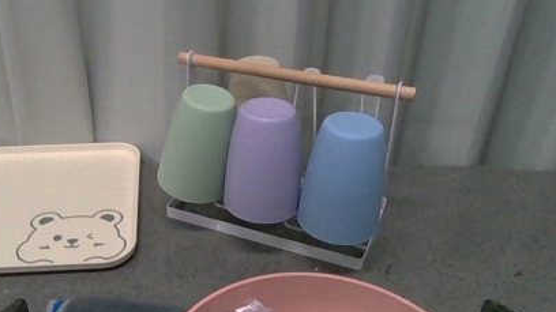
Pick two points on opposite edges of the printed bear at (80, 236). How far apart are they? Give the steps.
Physical size ~ 10.7 cm
Endpoints: (24, 239), (121, 235)
Size in pixels = sqrt((121 - 24)**2 + (239 - 235)**2) = 97 px
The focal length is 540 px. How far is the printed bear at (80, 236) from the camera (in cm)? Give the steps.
Distance = focal length * physical size / size in pixels = 540 * 10.7 / 97 = 59.6 cm
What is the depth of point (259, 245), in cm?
59.5
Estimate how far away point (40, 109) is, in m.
0.735
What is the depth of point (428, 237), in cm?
60.7
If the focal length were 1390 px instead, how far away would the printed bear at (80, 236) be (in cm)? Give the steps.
Distance = focal length * physical size / size in pixels = 1390 * 10.7 / 97 = 153.3 cm
